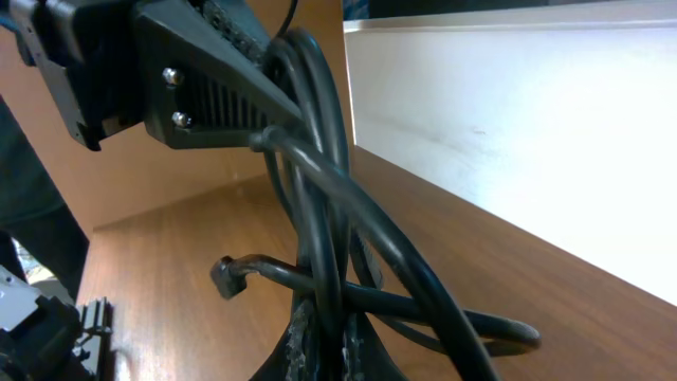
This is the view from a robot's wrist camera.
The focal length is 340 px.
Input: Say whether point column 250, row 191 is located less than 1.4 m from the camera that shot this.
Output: yes
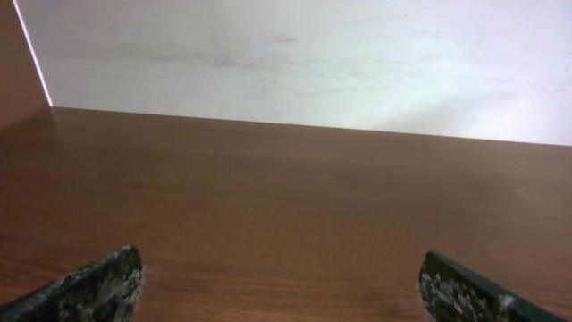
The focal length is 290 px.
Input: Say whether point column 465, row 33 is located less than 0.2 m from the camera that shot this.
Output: no
